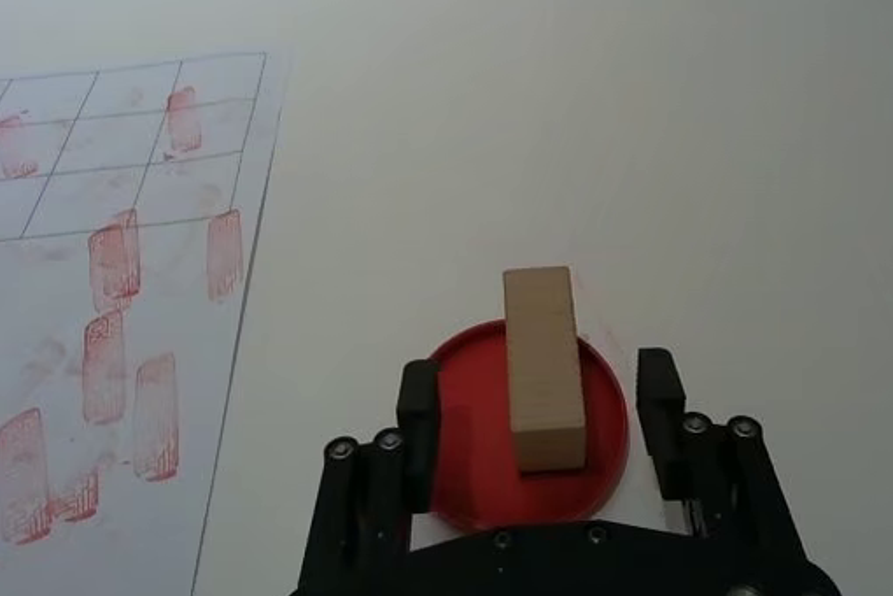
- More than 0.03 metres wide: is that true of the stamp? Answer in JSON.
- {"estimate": false}
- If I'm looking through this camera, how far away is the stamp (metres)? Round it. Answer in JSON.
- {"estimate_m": 0.17}
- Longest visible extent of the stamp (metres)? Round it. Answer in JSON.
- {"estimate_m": 0.05}
